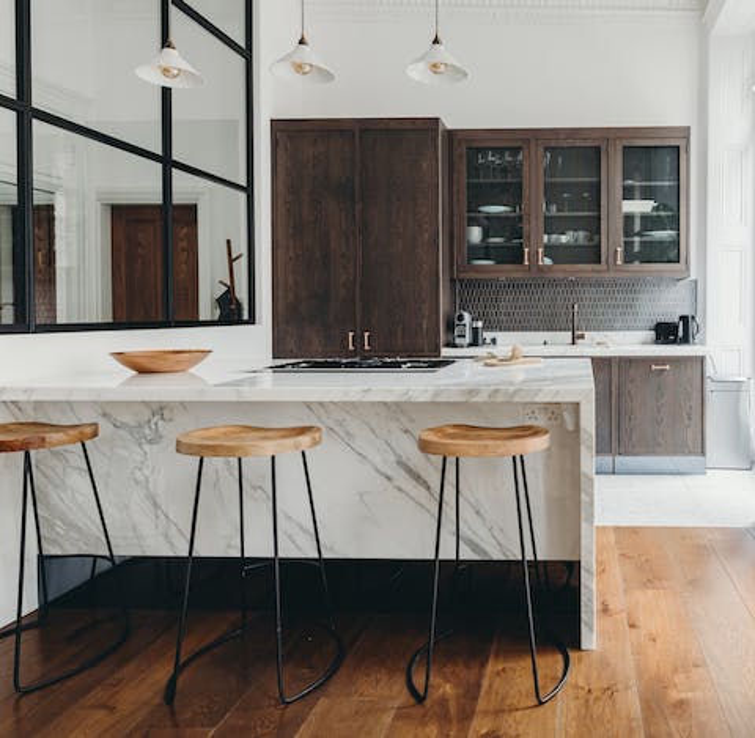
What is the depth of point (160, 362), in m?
3.50
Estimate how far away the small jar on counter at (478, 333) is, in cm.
639.8
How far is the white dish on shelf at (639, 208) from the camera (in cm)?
611.3
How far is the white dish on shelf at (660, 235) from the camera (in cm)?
611.7
